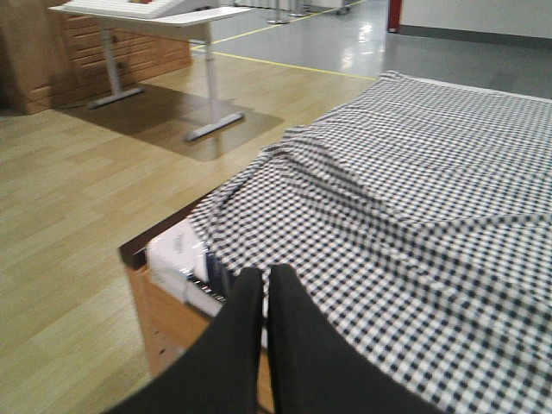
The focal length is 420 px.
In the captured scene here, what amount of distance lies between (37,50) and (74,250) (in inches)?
68.90

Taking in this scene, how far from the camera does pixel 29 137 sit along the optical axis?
2.626m

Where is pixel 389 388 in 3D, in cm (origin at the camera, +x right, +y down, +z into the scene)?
(1.9, 3.0, 6.5)

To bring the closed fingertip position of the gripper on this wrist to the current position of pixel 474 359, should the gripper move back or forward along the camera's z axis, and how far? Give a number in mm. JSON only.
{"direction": "forward", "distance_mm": 476}

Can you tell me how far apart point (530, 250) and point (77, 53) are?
3.036 metres

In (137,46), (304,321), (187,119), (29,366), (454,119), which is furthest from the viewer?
(137,46)

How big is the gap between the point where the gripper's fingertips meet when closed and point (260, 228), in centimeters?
62.7

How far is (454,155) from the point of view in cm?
113.5

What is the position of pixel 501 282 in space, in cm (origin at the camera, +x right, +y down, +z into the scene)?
(38.0, 14.8, 69.0)

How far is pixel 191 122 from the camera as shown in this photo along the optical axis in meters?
2.694

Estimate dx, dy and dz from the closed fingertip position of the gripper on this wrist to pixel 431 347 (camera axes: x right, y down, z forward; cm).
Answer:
(23.8, 19.5, 49.5)

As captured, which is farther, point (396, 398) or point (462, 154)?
point (462, 154)

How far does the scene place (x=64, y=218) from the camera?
6.132ft

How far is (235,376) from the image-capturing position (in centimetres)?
6.6

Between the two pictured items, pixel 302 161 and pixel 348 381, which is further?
pixel 302 161

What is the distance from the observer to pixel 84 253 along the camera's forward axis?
1658mm

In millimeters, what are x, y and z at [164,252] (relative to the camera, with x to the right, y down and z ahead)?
(-184, 111, 765)

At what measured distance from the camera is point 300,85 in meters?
3.337

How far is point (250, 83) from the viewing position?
3439 mm

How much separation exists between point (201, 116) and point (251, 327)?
110.05 inches

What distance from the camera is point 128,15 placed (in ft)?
7.691

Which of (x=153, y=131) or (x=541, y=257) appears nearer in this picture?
(x=541, y=257)

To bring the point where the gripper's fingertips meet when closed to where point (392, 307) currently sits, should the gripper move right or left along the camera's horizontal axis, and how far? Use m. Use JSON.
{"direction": "right", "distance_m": 0.200}

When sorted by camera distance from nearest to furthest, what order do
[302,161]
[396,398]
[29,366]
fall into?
[396,398]
[302,161]
[29,366]

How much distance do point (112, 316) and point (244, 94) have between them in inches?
85.54

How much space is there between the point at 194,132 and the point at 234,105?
565 mm

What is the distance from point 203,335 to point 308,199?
86.6 centimetres
